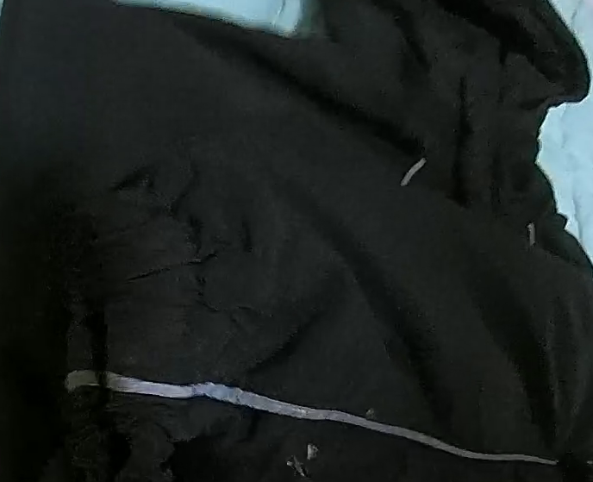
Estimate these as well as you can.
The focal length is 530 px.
Input: How far is the point at (343, 100) from me, looking through this camera? Round it.
Output: Approximately 0.23 m
Input: From this vantage point, how far off is the large black hooded jacket located at (362, 235)? Round it. Don't guess: give "NOT_FOUND" if it isn't shown.
Output: Approximately 0.19 m
